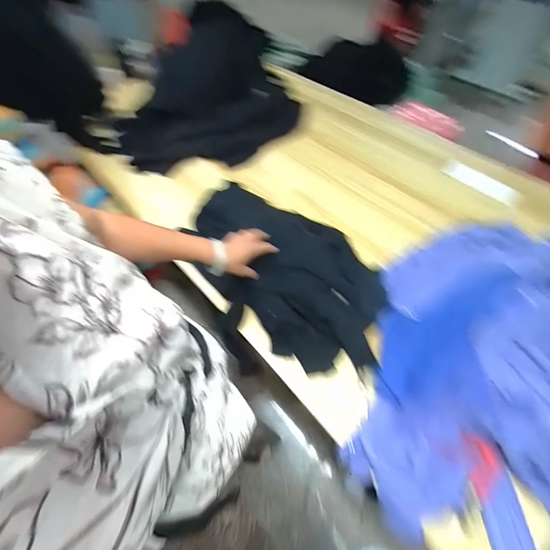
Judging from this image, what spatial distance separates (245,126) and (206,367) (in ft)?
3.223

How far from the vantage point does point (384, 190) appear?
2.924 feet

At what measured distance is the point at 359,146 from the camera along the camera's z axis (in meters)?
1.005

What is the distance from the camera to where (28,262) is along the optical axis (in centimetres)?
17.9

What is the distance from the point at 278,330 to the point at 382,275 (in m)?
0.305

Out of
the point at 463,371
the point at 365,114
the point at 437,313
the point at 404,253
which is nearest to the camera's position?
the point at 463,371

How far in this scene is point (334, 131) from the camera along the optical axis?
103.4cm

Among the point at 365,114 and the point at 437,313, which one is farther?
the point at 365,114

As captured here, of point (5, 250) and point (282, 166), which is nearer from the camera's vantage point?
point (5, 250)

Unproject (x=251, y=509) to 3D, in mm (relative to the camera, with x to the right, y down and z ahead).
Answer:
(-89, 885, 1021)

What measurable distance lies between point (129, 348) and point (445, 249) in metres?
0.720

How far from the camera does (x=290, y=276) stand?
609 millimetres

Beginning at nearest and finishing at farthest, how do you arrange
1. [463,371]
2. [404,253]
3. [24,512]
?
1. [24,512]
2. [463,371]
3. [404,253]

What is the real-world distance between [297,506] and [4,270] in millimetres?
1226

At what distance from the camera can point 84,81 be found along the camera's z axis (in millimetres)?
1145

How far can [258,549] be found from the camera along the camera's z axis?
3.305ft

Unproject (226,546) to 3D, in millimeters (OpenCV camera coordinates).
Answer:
(-181, 1018, 1013)

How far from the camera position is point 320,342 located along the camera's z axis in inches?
23.50

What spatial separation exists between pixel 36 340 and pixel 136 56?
5.223 feet

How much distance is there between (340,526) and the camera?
0.937m

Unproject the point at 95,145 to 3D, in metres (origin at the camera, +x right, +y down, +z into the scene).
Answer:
(-0.677, -0.487, 1.019)

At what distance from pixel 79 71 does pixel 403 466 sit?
1.727m

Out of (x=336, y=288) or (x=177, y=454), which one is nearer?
(x=177, y=454)
